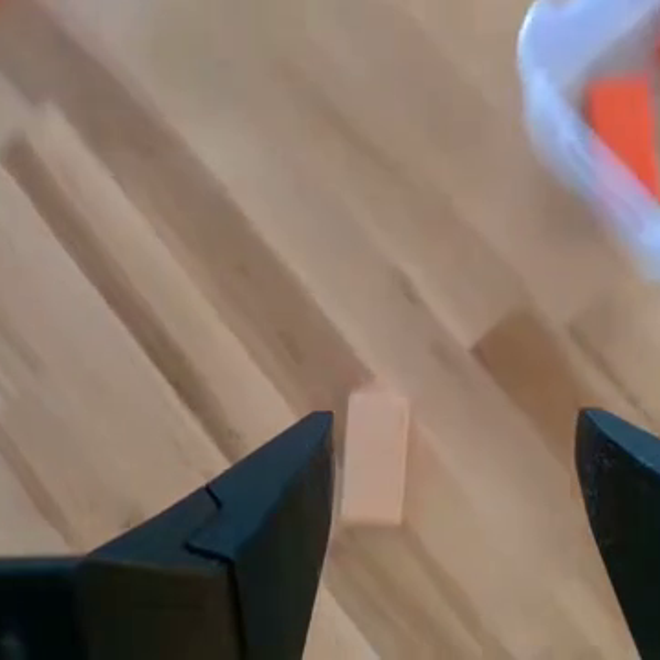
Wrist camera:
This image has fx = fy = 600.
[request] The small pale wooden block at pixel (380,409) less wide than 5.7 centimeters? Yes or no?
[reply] Yes
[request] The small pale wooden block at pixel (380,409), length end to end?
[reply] Based on the photo, the length of the small pale wooden block at pixel (380,409) is estimated at 6.9 centimeters.
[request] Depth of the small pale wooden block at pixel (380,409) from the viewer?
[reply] The camera is separated from the small pale wooden block at pixel (380,409) by 30.1 centimeters.
